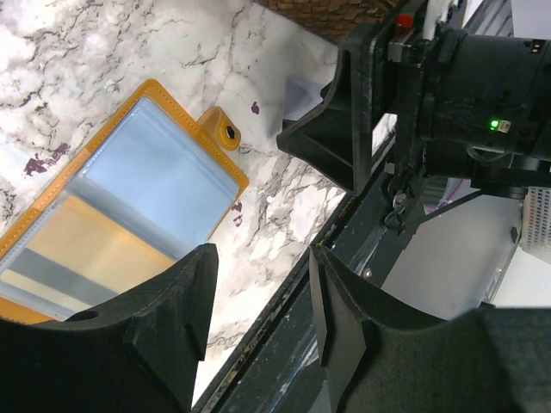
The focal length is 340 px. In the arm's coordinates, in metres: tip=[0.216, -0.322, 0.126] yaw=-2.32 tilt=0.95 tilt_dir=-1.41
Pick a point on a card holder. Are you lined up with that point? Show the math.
Card holder: pixel (146, 193)
Going straight down, the gripper lands at: (170, 218)
Offset right in the picture ≈ -0.015 m
Offset up in the picture ≈ 0.019 m
Picture right, in the arm's axes = (cos(yaw), sin(yaw)) = (cos(-2.32), sin(-2.32)) = (-0.681, -0.732)
Picture up, in the arm's axes = (-sin(yaw), cos(yaw)) = (0.732, -0.681)
Move = offset right × picture right + offset up × picture up = -0.015 × (-0.681, -0.732) + 0.019 × (0.732, -0.681) = (0.024, -0.002) m
New position = tip + move = (0.216, -0.322) + (0.024, -0.002) = (0.240, -0.324) m
Length of the move = √(0.024² + (-0.002)²) = 0.024 m
Lined up (within 0.02 m)? 0.024 ≥ 0.02, so no
